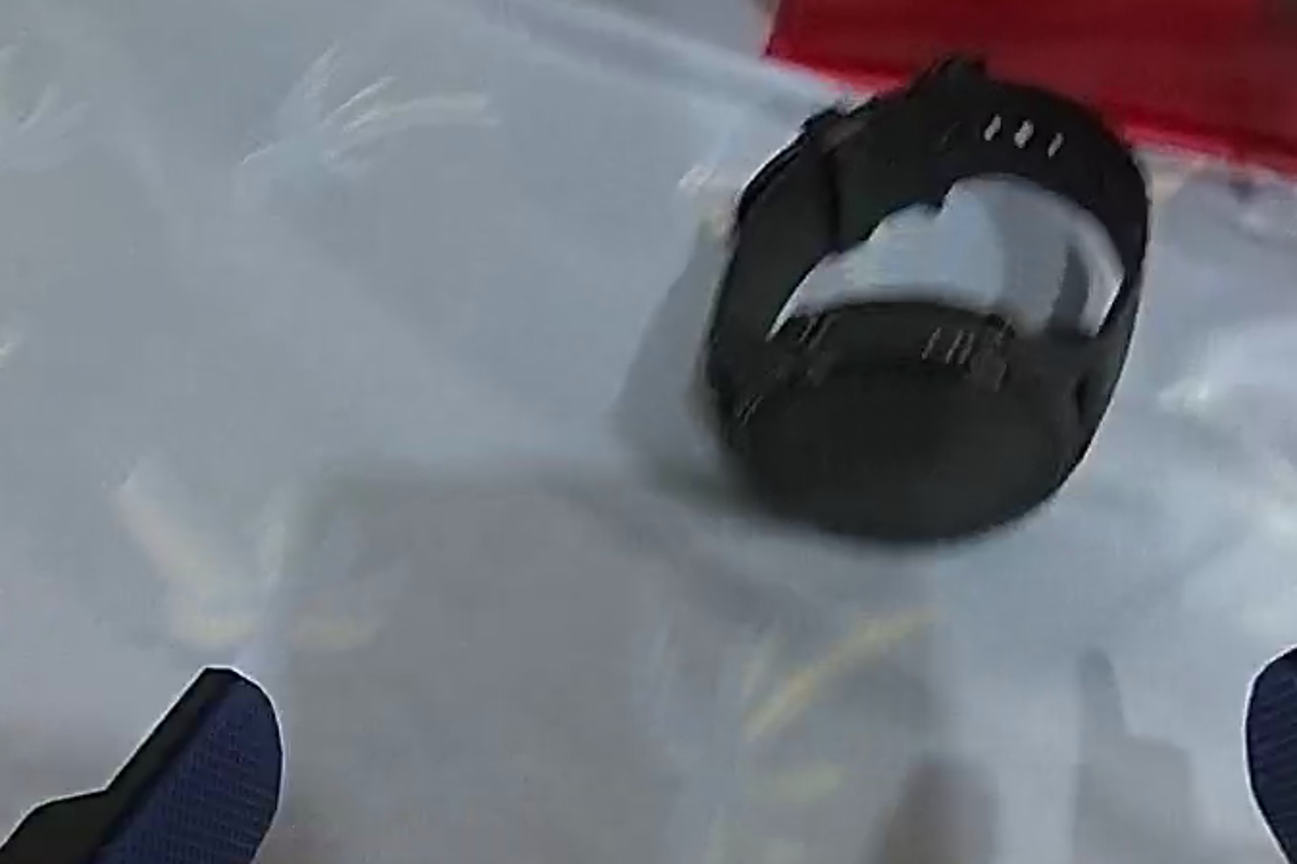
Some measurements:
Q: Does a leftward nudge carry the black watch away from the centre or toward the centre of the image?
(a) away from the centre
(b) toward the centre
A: (b)
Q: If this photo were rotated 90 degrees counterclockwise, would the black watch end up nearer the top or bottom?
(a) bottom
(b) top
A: (b)
